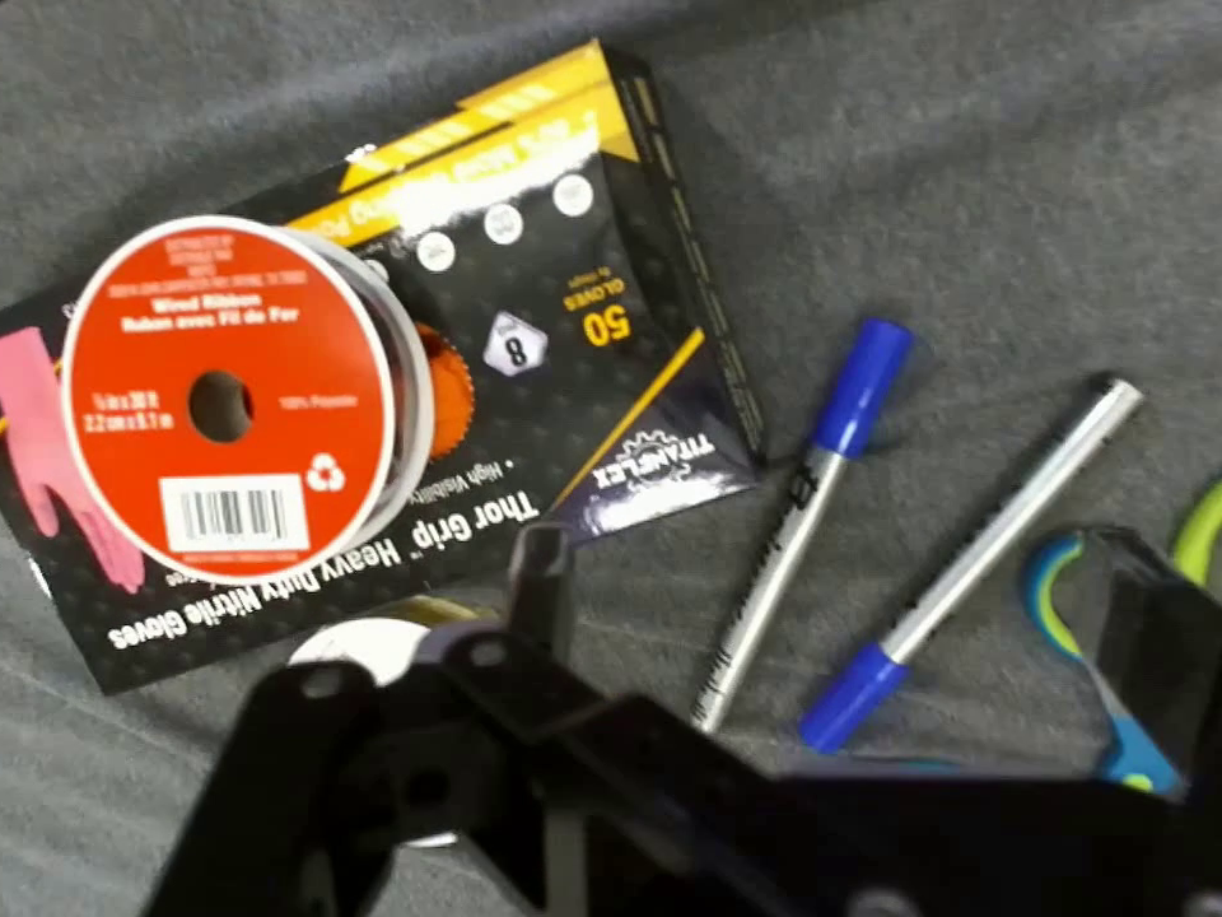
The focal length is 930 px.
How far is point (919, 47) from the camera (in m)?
0.29
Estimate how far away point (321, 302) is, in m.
0.24
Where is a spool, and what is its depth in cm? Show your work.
Location: (280, 345)
Edges: (62, 366), (429, 441)
Apparent size = √((429 − 62)² + (441 − 366)²) = 375 px
True size ≈ 10.1 cm
Distance = focal length × true size ÷ apparent size = 930 × 10.1 ÷ 375 = 25.0 cm
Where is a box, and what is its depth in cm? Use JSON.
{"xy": [637, 382], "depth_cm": 27.2}
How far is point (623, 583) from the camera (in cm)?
34.8
